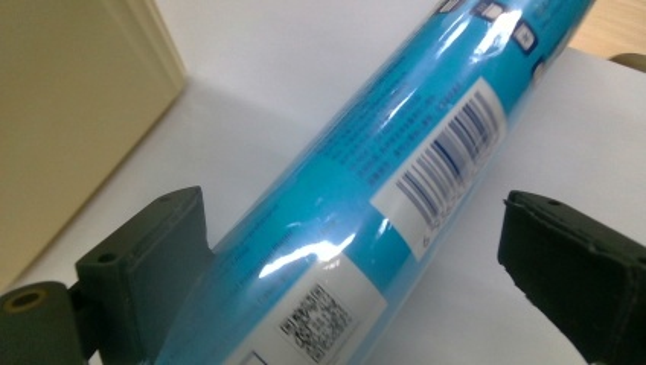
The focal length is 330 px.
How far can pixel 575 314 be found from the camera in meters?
0.07

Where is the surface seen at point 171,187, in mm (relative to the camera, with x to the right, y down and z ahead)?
(-70, 3, 154)

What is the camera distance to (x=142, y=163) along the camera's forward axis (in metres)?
0.16

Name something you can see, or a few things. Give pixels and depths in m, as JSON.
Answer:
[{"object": "roll", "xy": [366, 183], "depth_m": 0.084}]

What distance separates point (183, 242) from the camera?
7.6cm

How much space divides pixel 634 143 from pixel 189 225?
8.16 inches

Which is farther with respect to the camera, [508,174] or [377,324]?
[508,174]

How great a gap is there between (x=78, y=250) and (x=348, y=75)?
15.3 cm

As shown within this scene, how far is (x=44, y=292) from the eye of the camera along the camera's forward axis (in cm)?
5.4

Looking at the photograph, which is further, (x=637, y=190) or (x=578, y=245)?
(x=637, y=190)

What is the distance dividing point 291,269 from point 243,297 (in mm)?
13

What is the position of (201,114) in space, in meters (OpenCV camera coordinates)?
(-0.062, -0.035, 0.169)

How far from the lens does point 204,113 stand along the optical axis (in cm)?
17.0

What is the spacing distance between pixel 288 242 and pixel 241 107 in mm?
111

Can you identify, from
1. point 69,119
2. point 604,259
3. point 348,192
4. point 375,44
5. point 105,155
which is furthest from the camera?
point 375,44

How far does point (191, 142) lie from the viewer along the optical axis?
6.42 inches

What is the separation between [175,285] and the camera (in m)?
0.07

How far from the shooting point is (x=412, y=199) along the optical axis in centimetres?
8.5
